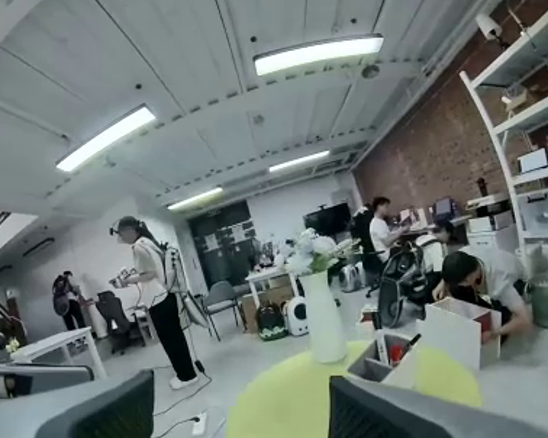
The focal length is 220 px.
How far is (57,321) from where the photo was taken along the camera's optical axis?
2962 mm

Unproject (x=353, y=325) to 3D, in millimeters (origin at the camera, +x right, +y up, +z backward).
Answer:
(854, -1059, -2072)

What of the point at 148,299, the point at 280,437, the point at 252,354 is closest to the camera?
the point at 280,437

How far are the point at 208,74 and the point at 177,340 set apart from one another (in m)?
2.56

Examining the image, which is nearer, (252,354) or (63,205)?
(252,354)

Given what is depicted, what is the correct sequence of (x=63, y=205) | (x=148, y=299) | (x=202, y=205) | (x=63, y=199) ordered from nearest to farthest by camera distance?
(x=148, y=299) < (x=63, y=199) < (x=63, y=205) < (x=202, y=205)

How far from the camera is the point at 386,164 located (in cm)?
425.5

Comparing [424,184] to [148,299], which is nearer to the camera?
[148,299]

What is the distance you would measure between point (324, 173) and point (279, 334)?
12.885ft

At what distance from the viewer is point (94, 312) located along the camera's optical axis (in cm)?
294.9

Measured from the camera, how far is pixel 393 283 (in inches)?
76.25

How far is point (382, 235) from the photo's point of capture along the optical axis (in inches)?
108.88

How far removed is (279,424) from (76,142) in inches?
122.48

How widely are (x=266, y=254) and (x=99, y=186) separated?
301.4 cm

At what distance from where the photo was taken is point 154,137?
2.59m

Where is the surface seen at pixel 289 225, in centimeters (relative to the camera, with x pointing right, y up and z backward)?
(33.5, -13.6, -489.6)

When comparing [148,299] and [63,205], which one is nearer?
[148,299]

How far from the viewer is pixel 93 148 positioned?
171.2cm

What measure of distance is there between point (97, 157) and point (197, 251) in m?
2.75

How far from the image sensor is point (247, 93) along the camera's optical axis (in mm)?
2537

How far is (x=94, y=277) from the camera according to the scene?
3335 millimetres

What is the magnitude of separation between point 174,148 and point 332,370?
3422mm

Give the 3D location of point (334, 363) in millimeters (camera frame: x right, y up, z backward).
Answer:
(160, -343, -462)
